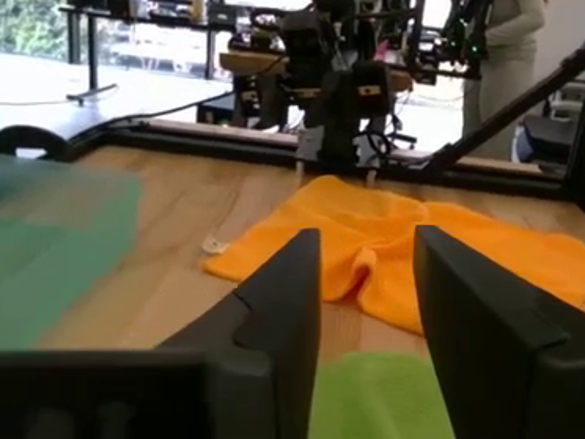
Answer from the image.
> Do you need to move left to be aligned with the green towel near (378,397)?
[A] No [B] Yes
A
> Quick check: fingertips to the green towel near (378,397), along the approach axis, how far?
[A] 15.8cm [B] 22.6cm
A
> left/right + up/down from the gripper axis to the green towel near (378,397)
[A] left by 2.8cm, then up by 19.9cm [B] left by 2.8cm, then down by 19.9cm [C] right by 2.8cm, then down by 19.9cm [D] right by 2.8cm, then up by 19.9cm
C
